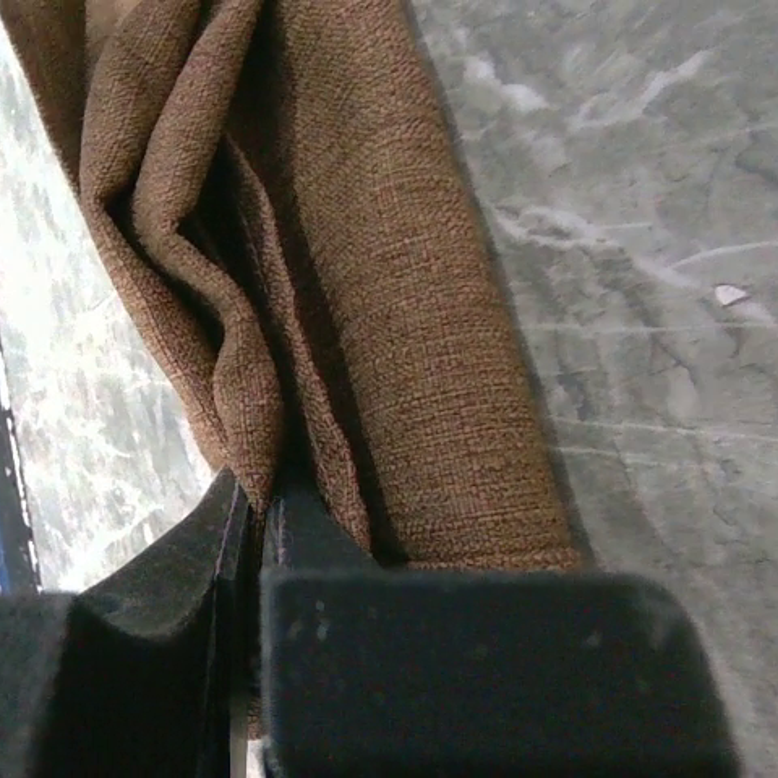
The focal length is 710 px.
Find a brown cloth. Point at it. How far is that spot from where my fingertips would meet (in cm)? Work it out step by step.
Where the fingertips would meet: pixel (270, 474), depth: about 14.9 cm
Brown cloth: pixel (243, 112), depth: about 14.5 cm
Forward = object depth - fingertip depth = 14.5 - 14.9 = -0.4 cm
Right of the fingertips: about -0.5 cm
Down from the fingertips: about -7.5 cm
Total distance = sqrt(forward^2 + right^2 + down^2) = sqrt((-0.4)^2 + (-0.5)^2 + (-7.5)^2) = 7.5 cm
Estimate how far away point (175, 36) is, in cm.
13.9
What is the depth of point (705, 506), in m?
0.097
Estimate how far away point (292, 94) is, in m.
0.135
